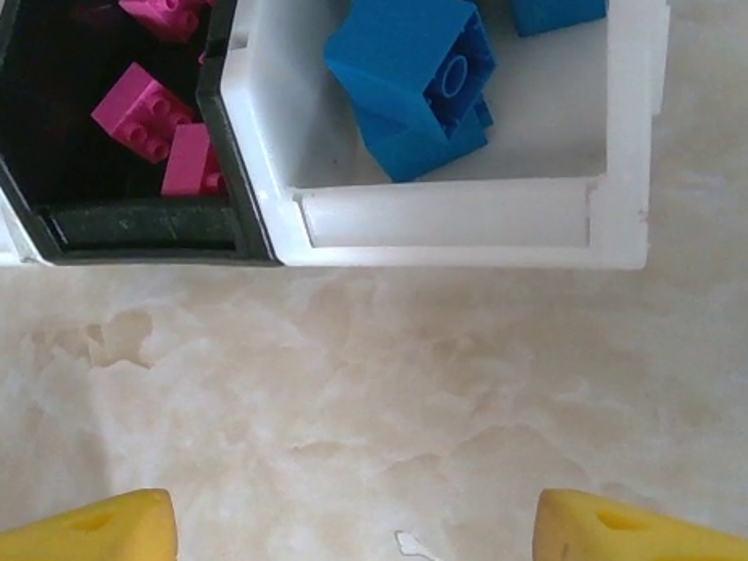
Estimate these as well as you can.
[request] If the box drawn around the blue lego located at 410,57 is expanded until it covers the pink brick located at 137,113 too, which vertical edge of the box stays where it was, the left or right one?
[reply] Right.
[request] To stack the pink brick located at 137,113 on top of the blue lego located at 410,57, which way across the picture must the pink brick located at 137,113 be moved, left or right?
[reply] Right.
